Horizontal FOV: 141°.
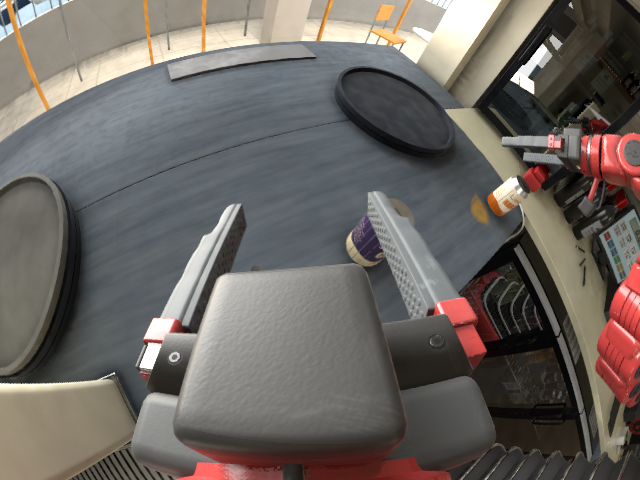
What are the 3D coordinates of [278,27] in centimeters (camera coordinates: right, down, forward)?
(-44.8, -229.2, 212.4)

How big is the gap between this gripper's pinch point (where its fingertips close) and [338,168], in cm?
34.8

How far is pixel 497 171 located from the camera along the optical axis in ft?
2.228

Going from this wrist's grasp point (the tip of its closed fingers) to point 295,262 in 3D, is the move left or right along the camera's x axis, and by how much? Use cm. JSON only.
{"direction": "left", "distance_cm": 2.8}

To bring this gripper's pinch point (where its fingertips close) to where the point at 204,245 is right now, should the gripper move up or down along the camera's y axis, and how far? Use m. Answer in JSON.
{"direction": "down", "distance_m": 0.023}

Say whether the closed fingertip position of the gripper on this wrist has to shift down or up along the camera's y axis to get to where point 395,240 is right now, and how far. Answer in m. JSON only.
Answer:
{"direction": "down", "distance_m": 0.020}

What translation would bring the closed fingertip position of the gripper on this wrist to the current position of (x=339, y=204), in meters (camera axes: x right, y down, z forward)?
(0.044, -0.042, 0.288)

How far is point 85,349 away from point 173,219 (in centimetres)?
25.2

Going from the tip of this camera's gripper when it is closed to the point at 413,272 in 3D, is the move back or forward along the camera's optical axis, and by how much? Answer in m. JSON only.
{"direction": "back", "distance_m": 0.072}

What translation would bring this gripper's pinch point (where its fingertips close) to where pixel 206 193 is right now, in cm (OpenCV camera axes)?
(-17.9, -5.7, 23.2)

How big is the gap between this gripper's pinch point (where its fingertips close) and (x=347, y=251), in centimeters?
26.1

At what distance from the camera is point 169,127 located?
43.8 cm

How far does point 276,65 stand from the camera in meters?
0.613

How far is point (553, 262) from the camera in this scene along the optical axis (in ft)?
1.942

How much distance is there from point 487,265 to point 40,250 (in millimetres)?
1237

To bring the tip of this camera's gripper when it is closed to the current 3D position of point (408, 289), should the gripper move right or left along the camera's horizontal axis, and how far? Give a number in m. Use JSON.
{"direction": "right", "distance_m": 0.045}

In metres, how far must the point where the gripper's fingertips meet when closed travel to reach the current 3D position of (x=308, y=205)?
0.274

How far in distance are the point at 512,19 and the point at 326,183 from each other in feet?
3.143

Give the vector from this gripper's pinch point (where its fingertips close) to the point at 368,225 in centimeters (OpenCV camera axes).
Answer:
(7.3, 0.1, 16.9)

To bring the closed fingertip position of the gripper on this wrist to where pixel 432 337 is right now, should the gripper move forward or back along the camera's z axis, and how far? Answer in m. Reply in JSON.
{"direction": "back", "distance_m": 0.110}
